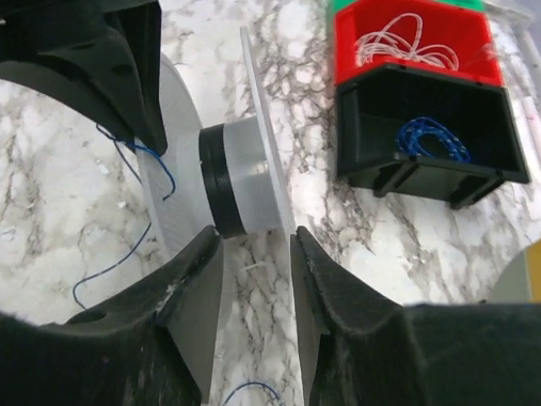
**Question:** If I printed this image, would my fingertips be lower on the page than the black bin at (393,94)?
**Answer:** Yes.

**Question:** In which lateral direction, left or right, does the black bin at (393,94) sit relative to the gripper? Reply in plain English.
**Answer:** For alignment with the black bin, the direction of travel is right.

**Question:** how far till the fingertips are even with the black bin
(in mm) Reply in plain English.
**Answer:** Ignoring sideways offset, the black bin is ahead of the fingertips along the gripper's axis by 294 mm.

